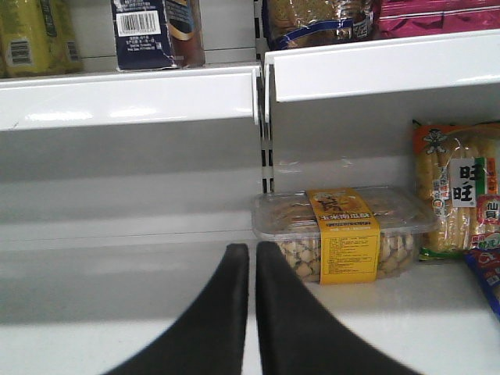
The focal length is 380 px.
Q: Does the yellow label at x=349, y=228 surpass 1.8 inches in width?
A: Yes.
